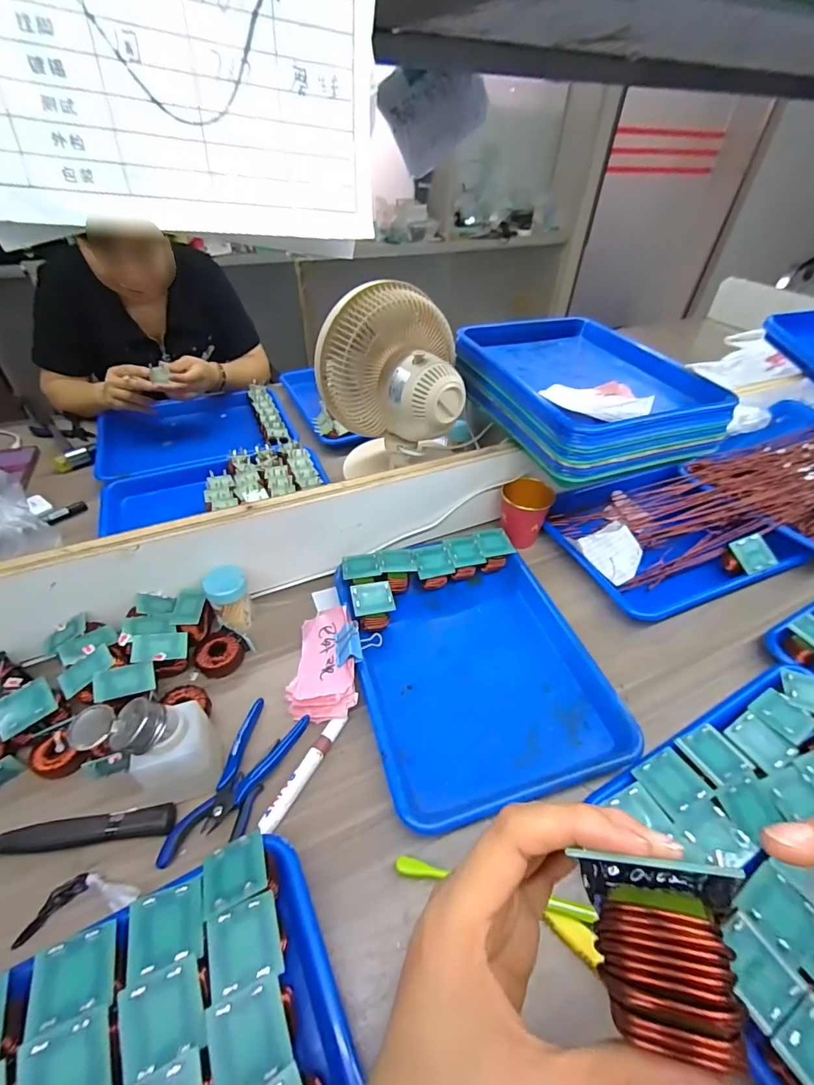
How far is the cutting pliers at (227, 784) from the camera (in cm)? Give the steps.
Opposite edges: (264, 701), (155, 867)
Physical size across the view ≈ 18.0 cm
Size in the image = √((264 - 155)² + (867 - 701)²) = 199 px
Focal length ≈ 450 px
Distance = focal length · physical size / size in the image = 450 · 18.0 / 199 = 40.7 cm
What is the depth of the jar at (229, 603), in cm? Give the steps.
Opposite edges: (228, 565), (239, 633)
Physical size across the view ≈ 8.2 cm
Size in the image = √((239 - 228)² + (633 - 565)²) = 69 px
Distance = focal length · physical size / size in the image = 450 · 8.2 / 69 = 53.5 cm
